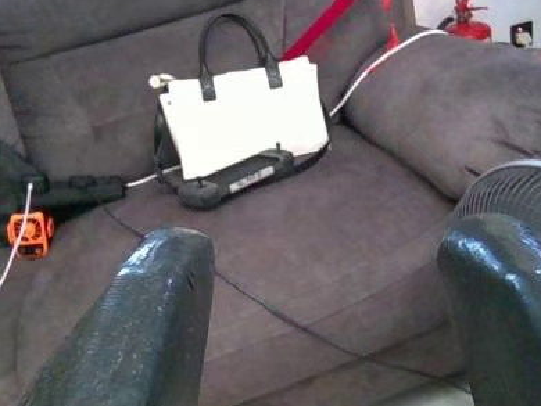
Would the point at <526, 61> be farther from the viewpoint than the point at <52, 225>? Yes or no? No.
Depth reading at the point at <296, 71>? The depth is 104.8 cm.
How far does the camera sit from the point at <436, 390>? The depth is 103.3 cm.
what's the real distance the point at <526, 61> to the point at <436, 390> They're about 60.1 cm apart.
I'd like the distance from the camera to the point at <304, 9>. Looks like 116.8 cm.
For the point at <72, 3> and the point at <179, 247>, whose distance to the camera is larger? I'd go with the point at <72, 3>.
